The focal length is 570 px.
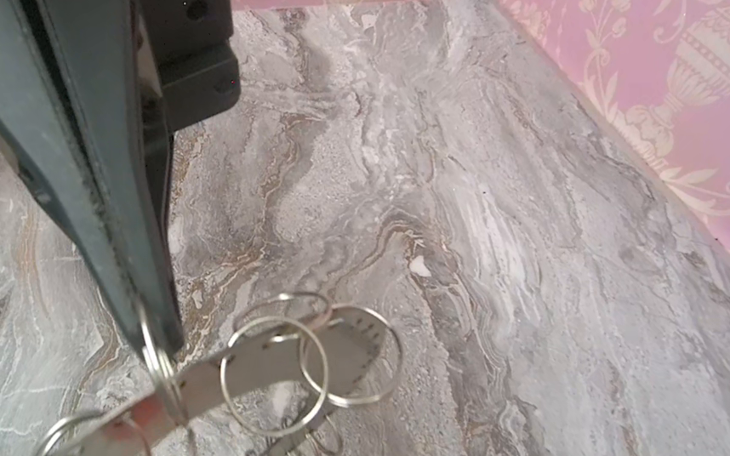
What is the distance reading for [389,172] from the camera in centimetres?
61.6

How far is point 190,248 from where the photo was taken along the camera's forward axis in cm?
48.0

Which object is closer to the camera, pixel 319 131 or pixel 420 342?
pixel 420 342

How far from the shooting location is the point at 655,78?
2.494ft

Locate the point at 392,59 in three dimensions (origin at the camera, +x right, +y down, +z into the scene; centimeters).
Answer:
(2.6, -19.4, 73.5)

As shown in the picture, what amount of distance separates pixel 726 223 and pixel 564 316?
0.819ft

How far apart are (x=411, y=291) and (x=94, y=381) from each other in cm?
27.7

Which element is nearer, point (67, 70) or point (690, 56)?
point (67, 70)

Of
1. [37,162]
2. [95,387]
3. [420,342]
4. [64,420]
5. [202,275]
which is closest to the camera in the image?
[37,162]

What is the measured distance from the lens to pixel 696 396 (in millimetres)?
573

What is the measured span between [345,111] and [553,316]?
271 millimetres

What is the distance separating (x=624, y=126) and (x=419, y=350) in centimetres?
43.5

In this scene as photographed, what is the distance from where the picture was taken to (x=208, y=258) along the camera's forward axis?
0.481m

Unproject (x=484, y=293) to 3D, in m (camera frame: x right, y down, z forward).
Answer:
(0.095, 0.052, 0.563)

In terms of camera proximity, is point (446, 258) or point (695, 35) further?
point (695, 35)

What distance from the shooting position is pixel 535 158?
0.700 metres

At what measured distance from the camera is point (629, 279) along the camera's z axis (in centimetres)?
63.2

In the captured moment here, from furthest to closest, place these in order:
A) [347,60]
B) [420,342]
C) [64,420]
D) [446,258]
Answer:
[347,60] > [446,258] > [420,342] > [64,420]

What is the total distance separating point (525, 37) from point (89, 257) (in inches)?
32.58

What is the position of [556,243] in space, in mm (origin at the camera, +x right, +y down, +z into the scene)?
(170, 12, 631)

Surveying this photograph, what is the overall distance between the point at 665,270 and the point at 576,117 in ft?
0.652

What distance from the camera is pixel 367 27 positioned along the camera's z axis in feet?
2.497

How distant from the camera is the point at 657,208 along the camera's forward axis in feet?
2.330
